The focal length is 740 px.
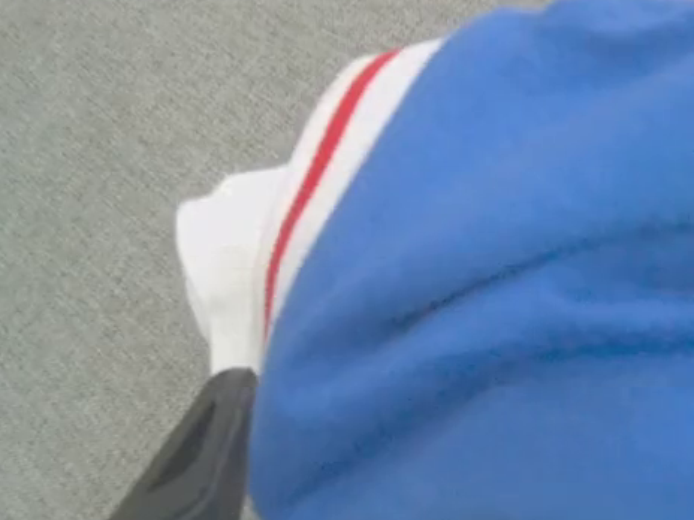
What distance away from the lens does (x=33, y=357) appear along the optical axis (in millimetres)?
160

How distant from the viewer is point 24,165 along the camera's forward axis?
19.1cm

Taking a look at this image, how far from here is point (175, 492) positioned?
0.084 metres

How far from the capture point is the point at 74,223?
0.573 feet

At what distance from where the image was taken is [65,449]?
0.146 metres

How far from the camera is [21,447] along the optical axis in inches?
5.91

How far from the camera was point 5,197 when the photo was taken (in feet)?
0.618

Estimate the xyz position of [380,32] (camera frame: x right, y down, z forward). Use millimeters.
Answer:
(8, -51, 170)

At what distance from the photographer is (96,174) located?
18.0cm

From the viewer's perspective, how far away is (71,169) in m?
0.184

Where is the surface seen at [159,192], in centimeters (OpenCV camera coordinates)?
(-4.2, -1.5, 16.9)
